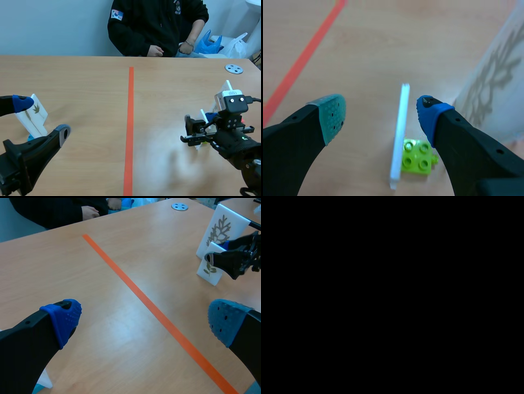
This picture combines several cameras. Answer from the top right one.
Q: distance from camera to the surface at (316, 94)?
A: ~232 millimetres
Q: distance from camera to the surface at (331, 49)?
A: ~280 millimetres
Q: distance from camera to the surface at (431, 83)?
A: ~239 millimetres
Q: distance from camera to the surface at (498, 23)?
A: ~311 millimetres
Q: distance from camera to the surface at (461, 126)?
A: ~86 millimetres
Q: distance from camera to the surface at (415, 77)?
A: ~245 millimetres
